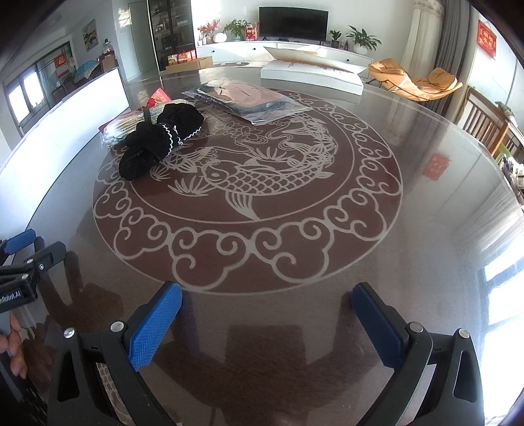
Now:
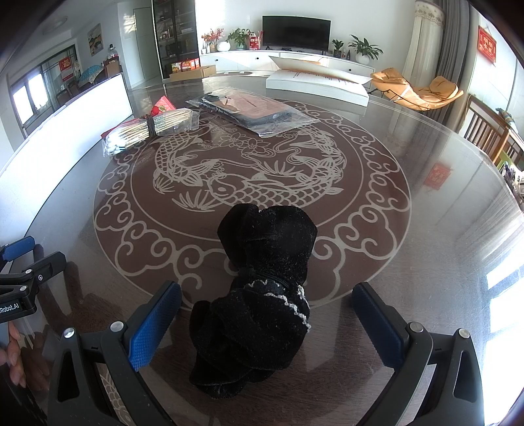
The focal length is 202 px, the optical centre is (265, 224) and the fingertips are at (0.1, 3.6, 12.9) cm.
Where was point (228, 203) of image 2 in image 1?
[221, 188]
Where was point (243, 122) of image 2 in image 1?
[237, 111]
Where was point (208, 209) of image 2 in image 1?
[202, 194]
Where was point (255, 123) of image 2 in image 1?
[248, 112]
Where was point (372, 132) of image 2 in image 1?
[365, 120]
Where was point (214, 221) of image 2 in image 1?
[207, 205]
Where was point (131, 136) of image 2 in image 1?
[128, 128]
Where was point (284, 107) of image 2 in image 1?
[278, 96]
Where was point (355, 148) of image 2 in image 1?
[347, 134]
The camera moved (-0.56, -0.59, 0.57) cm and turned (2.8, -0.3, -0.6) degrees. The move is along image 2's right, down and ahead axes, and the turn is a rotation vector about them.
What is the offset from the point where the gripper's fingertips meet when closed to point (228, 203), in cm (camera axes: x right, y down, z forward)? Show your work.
Same point in image 1: (221, 188)
Lens distortion: small
Corrected for the turn = (221, 188) rotated by (-2.8, 0.3, 0.6) degrees = (223, 198)
Shift in x = 223 - 228 = -5 px, too small to triangulate
Estimated depth ≈ 15.5 cm
Right of the camera = (x - centre x) · depth / focal length = (228 - 265) · 15.5 / 202 = -2.8 cm
Down from the camera = (y - centre y) · depth / focal length = (203 - 224) · 15.5 / 202 = -1.6 cm
Offset = (right, down, depth) - fingertips = (-2.8, -1.6, 15.5) - (0.1, 3.6, 12.9) = (-2.9, -5.2, 2.6) cm
Would the fingertips close on that exact spot? no
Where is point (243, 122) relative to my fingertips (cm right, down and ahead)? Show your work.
Same point in image 1: (237, 111)
Lens distortion: too large to triangulate
Estimated depth ≈ 21.3 cm
Right of the camera ≈ -2.5 cm
Down from the camera ≈ -11.9 cm
Offset = (right, down, depth) - fingertips = (-2.5, -11.9, 21.3) - (0.1, 3.6, 12.9) = (-2.6, -15.5, 8.4) cm
Would the fingertips close on that exact spot? no
